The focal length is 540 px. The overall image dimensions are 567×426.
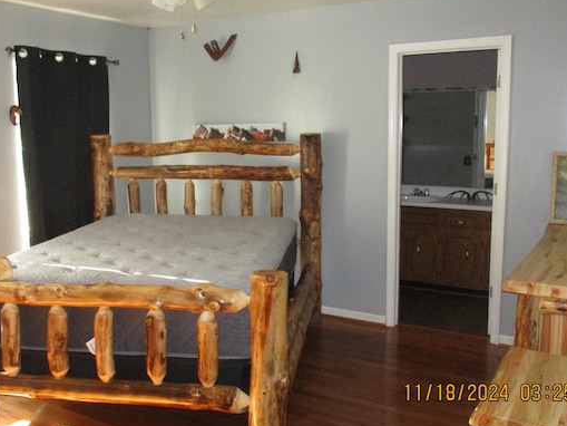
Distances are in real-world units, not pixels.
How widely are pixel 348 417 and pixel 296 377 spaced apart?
501 mm

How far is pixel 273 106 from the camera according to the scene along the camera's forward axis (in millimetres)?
4254

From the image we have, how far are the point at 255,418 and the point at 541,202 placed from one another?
2.41 m

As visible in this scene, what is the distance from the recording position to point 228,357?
217cm

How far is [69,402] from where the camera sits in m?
2.92

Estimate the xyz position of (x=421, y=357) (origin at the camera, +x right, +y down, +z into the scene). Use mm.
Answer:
(892, 932, 3550)

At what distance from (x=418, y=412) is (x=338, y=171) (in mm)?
1830

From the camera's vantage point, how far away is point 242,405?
2.08 m

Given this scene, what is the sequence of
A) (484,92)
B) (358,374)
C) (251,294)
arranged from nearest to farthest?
(251,294) < (358,374) < (484,92)

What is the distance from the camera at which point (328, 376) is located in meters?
3.27

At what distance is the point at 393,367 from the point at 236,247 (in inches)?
51.7

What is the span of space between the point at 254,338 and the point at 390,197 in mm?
2171

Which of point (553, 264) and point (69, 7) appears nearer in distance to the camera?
point (553, 264)

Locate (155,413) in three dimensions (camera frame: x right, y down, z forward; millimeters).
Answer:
(-675, 1051, 2839)

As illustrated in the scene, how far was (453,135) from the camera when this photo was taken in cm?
515

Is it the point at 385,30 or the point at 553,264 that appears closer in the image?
the point at 553,264

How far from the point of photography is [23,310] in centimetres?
226

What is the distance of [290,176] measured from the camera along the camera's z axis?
12.6 feet

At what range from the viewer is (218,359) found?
85.2 inches

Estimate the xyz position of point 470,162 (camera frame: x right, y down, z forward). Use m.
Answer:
(1.75, -0.48, 5.11)

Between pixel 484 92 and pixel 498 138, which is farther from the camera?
pixel 484 92

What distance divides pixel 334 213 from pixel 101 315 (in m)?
2.43

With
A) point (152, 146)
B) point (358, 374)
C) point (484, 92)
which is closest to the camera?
point (358, 374)
